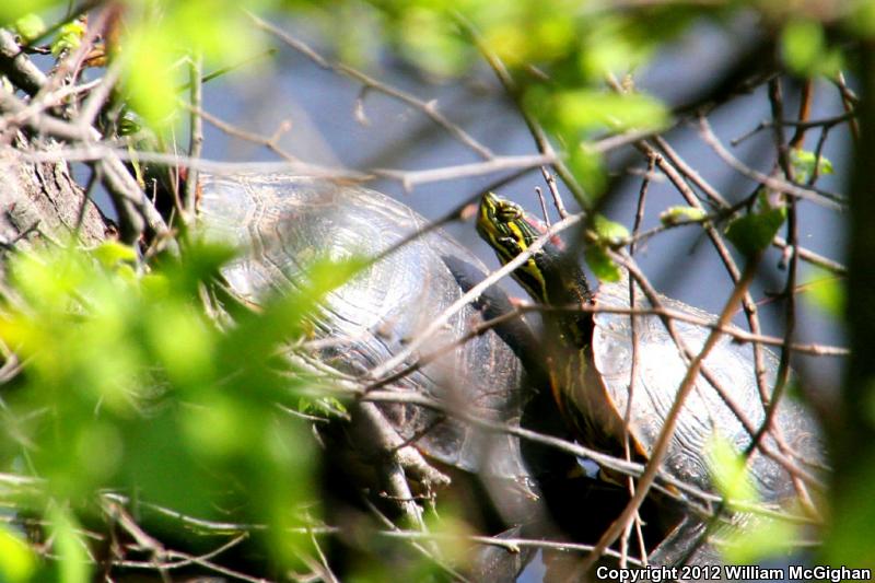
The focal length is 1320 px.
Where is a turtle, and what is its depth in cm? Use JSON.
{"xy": [657, 376], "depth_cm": 73.0}
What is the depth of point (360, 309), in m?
0.706
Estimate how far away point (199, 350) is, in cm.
35.0
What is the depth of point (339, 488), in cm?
69.3
